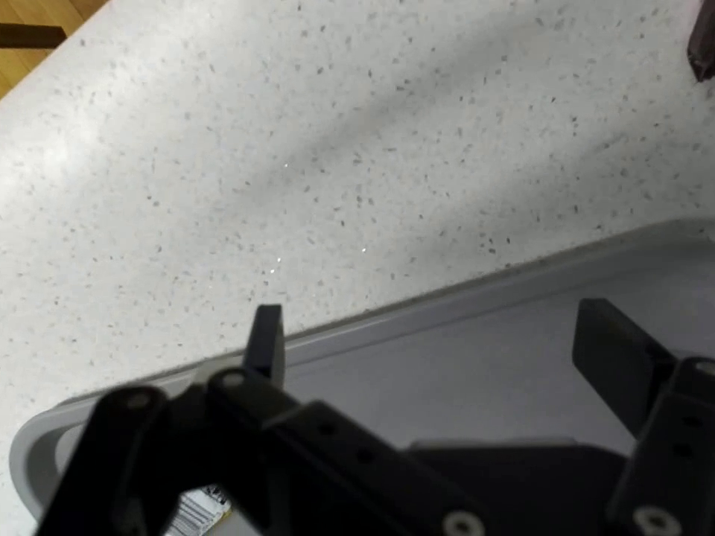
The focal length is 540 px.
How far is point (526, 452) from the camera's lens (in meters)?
0.094

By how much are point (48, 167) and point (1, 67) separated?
1133 millimetres

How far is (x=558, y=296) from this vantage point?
25.1 cm

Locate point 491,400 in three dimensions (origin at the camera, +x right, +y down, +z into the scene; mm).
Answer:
(66, 66, 277)

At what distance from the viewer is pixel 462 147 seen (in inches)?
9.11

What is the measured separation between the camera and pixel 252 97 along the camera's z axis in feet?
0.760

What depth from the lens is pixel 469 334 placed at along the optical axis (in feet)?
0.866

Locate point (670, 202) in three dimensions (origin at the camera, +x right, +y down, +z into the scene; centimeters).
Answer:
(12.9, -2.7, 23.2)

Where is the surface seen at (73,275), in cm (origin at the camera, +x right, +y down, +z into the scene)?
(-14.9, 0.4, 27.7)

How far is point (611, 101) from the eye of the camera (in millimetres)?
218

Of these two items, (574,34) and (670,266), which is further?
(670,266)

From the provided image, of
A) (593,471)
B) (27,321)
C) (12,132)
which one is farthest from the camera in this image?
(27,321)

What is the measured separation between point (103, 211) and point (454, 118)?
17.2 centimetres

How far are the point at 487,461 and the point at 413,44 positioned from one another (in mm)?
174

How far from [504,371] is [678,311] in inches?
3.12

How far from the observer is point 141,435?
3.72 inches

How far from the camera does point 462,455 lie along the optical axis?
0.092m

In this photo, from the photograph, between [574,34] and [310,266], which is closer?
[574,34]

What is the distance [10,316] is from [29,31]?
249 millimetres

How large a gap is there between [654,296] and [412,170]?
0.393 ft

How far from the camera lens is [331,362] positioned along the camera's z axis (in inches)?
10.97

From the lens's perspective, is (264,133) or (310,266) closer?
(264,133)

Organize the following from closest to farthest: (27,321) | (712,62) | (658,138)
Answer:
1. (712,62)
2. (658,138)
3. (27,321)
